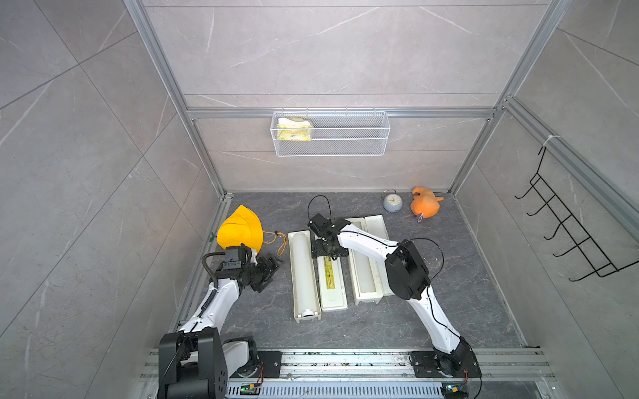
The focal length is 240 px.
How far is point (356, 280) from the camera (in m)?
0.854
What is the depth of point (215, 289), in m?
0.547
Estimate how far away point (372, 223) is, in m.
1.009
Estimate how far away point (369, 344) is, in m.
0.790
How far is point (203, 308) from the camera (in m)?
0.485
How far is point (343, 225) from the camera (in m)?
0.737
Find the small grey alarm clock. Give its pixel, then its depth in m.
(392, 202), 1.132 m
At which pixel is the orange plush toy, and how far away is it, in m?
(426, 203), 1.077 m
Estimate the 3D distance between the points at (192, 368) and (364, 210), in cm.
88.9
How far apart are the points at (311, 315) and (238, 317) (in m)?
0.265
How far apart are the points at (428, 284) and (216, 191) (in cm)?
105.7
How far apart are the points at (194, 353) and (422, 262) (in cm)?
53.5
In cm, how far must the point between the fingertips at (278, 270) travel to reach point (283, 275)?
7.9
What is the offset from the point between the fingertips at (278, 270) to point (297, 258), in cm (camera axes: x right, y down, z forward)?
6.3, -3.2, 5.2
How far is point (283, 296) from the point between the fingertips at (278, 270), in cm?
10.4
